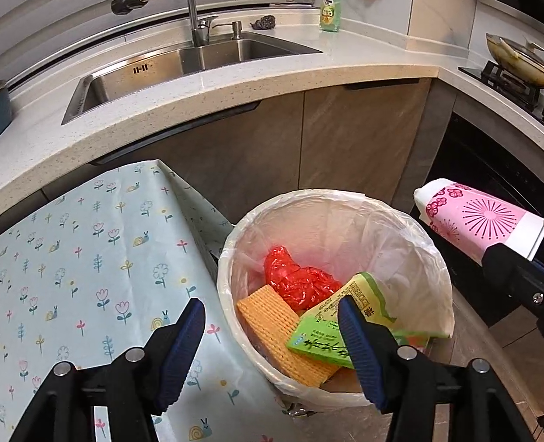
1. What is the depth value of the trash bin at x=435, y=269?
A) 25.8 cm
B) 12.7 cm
A
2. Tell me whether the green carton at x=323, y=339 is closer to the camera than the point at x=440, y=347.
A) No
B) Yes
A
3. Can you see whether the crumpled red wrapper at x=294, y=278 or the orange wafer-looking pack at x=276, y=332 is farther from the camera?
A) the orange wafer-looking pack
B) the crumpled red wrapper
B
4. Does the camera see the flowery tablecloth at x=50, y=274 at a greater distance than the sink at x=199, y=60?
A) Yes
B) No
B
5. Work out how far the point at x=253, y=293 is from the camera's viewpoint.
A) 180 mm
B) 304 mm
B
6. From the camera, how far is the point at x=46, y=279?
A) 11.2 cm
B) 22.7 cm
B
